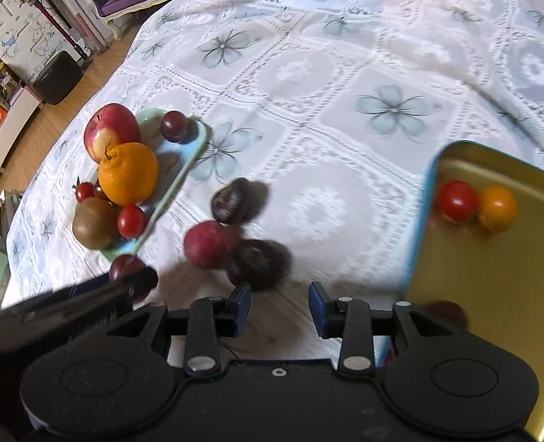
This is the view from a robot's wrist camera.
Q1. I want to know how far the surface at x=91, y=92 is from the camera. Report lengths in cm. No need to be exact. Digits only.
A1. 132

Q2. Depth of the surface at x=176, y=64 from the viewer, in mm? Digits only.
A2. 320

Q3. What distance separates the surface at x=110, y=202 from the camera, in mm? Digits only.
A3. 263

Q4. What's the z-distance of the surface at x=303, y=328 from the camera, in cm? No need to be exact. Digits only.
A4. 19

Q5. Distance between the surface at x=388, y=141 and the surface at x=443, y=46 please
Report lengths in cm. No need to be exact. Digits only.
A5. 16

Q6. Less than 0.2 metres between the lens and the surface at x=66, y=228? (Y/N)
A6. N

